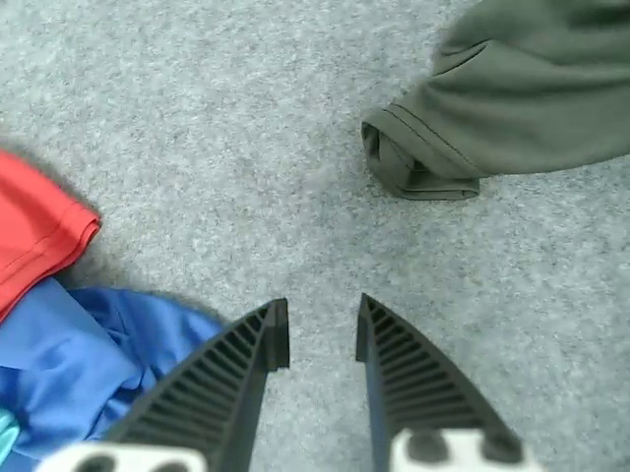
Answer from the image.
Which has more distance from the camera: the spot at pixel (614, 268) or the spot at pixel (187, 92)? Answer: spot at pixel (187, 92)
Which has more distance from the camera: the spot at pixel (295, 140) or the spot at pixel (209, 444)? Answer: spot at pixel (295, 140)
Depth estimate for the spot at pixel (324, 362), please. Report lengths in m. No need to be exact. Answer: 0.27
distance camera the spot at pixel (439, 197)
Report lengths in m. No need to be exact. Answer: 0.27
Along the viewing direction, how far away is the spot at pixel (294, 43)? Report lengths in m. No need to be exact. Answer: 0.30
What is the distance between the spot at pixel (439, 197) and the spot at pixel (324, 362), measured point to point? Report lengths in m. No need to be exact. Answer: 0.12
